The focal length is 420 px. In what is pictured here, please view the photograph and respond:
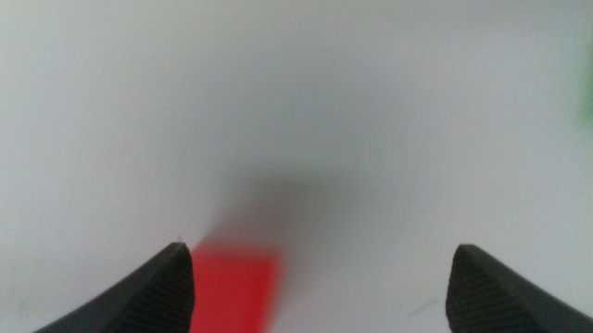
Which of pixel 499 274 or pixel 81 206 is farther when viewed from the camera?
pixel 81 206

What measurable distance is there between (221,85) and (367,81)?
86 mm

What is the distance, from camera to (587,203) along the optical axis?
0.261 m

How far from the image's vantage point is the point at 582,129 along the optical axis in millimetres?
261

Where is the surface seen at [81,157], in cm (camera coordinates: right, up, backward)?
(-11.9, 0.6, -23.8)

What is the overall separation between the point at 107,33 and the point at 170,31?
0.113 feet

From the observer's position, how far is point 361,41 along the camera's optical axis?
250 millimetres

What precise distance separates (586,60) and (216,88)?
228 millimetres

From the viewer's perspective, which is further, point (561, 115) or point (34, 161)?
point (561, 115)

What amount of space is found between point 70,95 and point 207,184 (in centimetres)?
9.1

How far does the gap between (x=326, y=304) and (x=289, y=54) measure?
0.492 feet

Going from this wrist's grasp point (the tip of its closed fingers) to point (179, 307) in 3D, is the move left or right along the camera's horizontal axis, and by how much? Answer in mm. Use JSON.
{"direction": "left", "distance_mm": 36}

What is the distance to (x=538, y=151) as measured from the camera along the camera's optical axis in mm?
258

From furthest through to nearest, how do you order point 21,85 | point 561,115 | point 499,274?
1. point 561,115
2. point 21,85
3. point 499,274

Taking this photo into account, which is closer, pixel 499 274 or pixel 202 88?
pixel 499 274

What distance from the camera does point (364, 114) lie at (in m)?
0.251

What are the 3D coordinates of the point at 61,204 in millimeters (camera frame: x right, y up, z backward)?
(-129, -20, -238)

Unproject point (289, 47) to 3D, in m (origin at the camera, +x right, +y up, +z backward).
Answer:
(0.000, 0.071, -0.247)

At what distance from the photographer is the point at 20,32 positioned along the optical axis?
23.5 centimetres

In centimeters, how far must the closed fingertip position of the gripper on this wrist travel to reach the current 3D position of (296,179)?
13.1

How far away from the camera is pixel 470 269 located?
0.103 m

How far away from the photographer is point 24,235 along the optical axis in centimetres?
23.6

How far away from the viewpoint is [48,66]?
0.776 feet

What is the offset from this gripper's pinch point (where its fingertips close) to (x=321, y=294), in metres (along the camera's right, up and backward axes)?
(0.011, -0.043, -0.129)

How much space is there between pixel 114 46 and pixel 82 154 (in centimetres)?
6.4

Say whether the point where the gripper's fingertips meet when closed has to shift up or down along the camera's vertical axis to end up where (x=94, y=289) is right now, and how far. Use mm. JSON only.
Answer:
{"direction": "down", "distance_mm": 37}

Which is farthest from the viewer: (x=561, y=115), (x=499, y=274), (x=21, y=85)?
(x=561, y=115)
